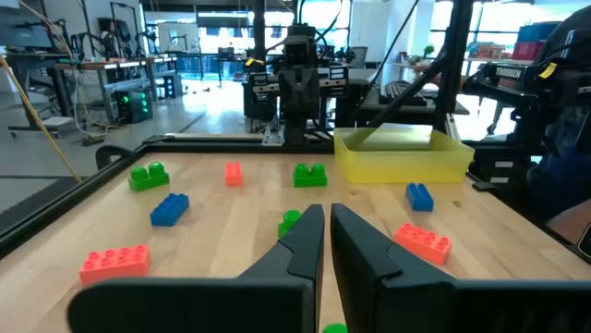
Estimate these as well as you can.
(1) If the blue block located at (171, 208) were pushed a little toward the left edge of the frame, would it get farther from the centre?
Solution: Yes.
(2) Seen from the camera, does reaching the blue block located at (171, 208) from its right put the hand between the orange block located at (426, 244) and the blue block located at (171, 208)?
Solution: Yes.
